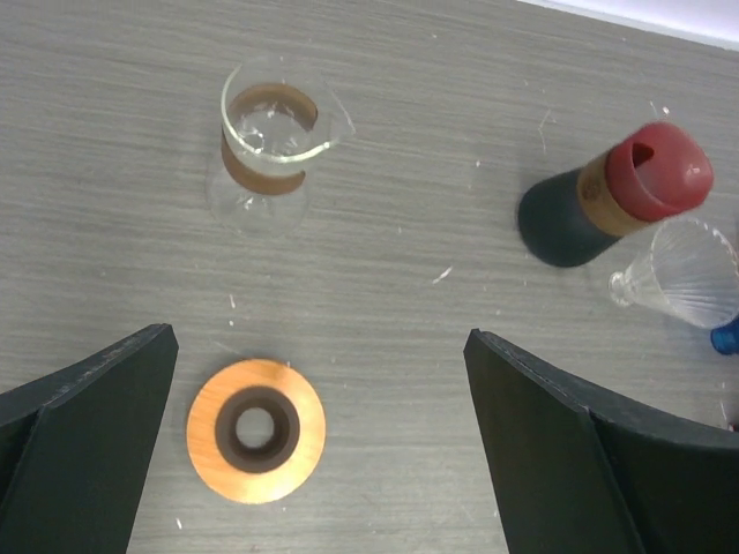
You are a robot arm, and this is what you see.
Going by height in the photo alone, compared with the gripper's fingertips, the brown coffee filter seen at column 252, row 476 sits lower.
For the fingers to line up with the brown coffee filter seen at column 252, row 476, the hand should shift 1.9 inches to the left.
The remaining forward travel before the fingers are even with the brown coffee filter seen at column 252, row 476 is 1.5 inches.
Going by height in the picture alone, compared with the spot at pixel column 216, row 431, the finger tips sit higher.
